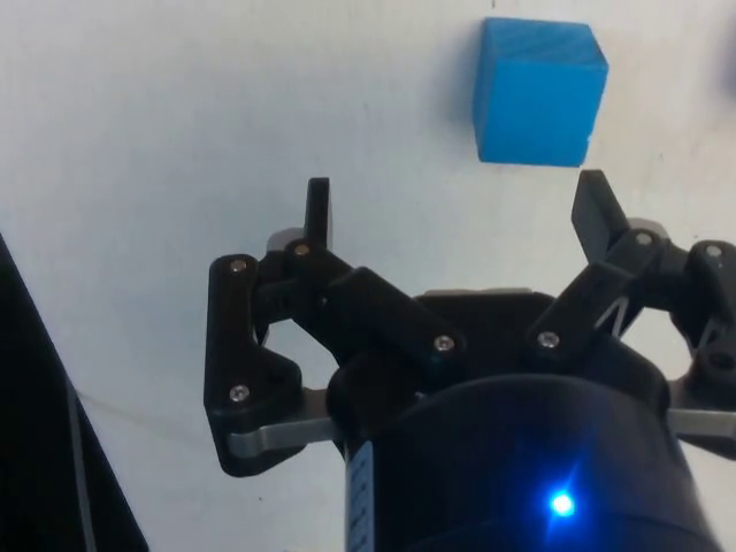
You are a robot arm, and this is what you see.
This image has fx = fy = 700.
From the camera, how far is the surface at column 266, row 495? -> 61.9 centimetres
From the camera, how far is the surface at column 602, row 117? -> 36.7 centimetres
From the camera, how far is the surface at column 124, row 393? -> 53.7 centimetres
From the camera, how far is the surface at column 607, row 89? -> 35.6 centimetres
